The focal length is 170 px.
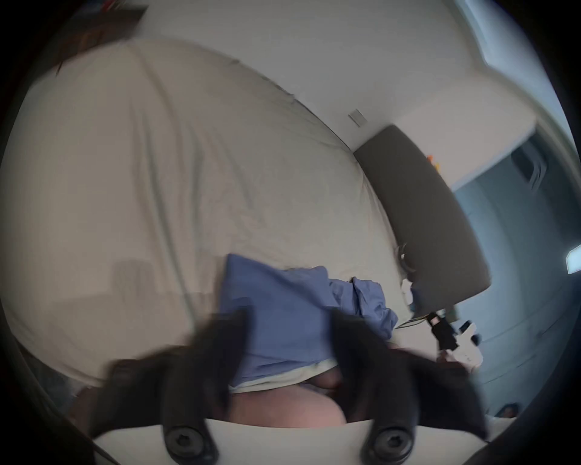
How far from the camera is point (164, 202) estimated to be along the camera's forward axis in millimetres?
177

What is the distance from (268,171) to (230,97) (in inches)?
12.87

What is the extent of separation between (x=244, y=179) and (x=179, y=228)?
0.15m

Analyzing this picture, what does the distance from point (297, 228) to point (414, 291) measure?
89.9 cm

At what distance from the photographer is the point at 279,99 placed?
738mm

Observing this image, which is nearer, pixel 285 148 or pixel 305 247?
pixel 305 247

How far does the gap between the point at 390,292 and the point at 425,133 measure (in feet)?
4.30

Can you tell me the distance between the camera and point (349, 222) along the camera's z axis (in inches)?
21.52

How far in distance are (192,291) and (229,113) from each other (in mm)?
431

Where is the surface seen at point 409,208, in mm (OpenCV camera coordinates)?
(778, -161, 948)

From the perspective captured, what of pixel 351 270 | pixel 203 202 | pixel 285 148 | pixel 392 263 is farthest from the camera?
pixel 392 263

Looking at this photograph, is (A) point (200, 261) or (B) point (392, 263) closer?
(A) point (200, 261)

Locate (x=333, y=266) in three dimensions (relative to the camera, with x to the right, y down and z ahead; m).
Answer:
(0.095, 0.074, 0.369)

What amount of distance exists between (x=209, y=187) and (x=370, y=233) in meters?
0.61

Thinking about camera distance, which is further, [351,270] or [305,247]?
[351,270]

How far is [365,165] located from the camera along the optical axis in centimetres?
132.7

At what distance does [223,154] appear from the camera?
28.6 centimetres

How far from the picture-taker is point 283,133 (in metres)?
0.52

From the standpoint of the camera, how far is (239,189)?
277 millimetres

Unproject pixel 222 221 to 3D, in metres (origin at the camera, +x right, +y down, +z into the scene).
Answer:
(-0.095, -0.017, 0.229)

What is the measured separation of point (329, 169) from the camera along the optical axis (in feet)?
2.16

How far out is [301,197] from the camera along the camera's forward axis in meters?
0.40

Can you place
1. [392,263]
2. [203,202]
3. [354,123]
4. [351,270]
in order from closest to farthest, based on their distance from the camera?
[203,202] < [351,270] < [392,263] < [354,123]
